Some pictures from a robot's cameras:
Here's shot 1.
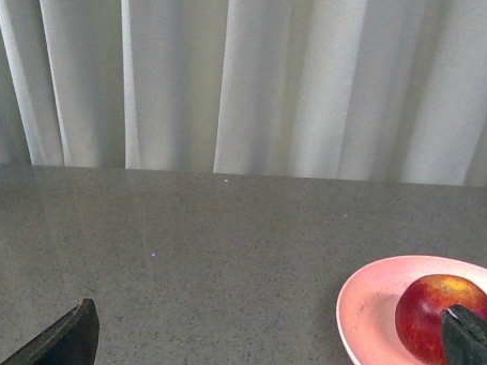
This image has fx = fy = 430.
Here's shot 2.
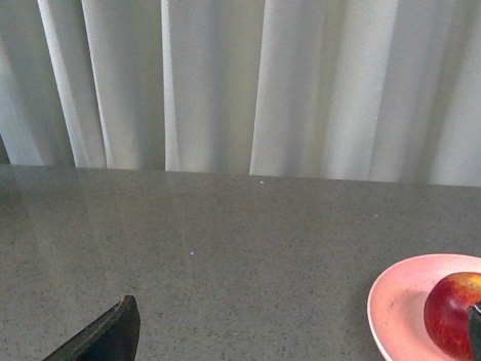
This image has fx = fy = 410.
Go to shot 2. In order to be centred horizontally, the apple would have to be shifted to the left.
